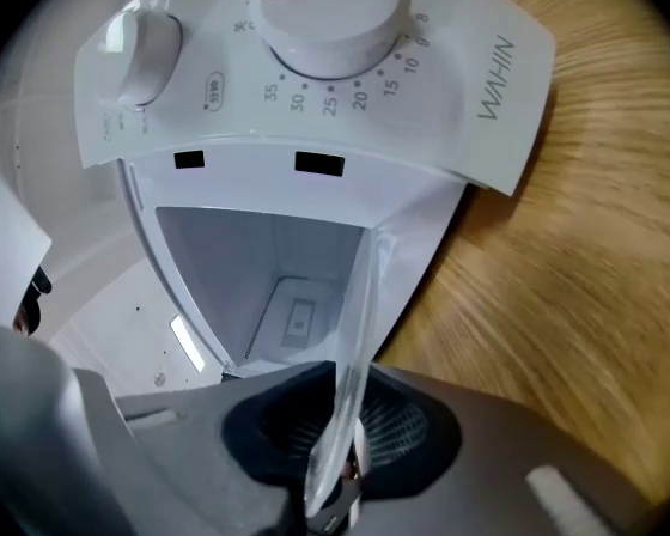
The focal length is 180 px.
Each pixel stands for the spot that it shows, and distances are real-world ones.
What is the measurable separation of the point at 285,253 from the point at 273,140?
1.241 ft

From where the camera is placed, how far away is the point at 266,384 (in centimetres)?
6.8

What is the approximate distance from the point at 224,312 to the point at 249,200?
19.3cm

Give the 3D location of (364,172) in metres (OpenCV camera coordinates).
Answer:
(0.014, -0.046, 0.081)

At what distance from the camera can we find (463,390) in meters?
0.059

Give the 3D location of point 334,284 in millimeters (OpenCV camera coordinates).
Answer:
(-2, 42, 471)

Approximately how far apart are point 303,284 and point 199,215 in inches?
13.20

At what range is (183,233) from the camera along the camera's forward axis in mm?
133

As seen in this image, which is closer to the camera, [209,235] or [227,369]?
[209,235]

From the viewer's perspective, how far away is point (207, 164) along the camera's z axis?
0.265 feet

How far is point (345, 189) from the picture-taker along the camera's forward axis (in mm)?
87

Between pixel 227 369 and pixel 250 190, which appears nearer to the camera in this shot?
pixel 250 190

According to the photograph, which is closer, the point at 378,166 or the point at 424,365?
the point at 378,166

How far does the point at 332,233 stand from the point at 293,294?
178 mm

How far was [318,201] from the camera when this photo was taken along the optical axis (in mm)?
92

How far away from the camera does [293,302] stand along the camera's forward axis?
0.429 meters

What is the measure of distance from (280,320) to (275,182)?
0.346m

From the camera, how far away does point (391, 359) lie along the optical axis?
0.171 metres

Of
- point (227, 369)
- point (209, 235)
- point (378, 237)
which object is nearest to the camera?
point (378, 237)

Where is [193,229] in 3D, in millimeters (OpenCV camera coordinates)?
(-133, -37, 145)

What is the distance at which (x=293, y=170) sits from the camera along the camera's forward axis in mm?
83

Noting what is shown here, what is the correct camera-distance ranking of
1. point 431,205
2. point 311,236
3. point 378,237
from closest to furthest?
point 431,205 → point 378,237 → point 311,236
